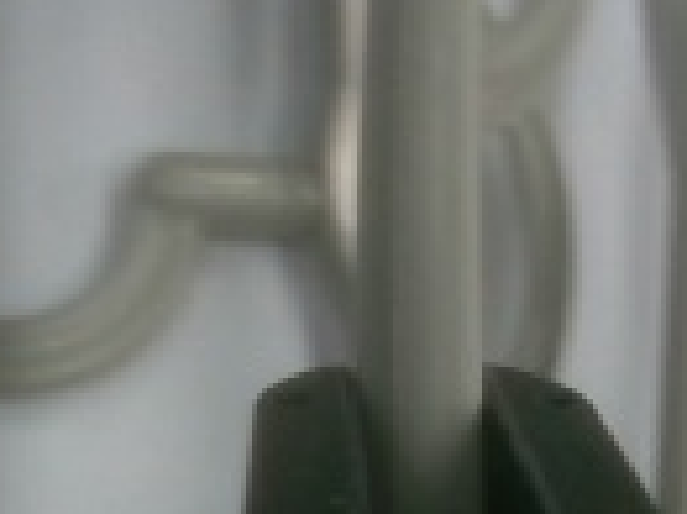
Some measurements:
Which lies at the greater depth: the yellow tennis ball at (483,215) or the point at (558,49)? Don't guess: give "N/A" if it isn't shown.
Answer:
N/A
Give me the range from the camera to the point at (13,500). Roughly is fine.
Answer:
The z-distance from the camera to the point at (13,500) is 17 centimetres.
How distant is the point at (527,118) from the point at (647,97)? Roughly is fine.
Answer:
The actual distance between the point at (647,97) and the point at (527,118) is close to 3 centimetres.
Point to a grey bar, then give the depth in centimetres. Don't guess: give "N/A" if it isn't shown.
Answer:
(416,154), 10 centimetres
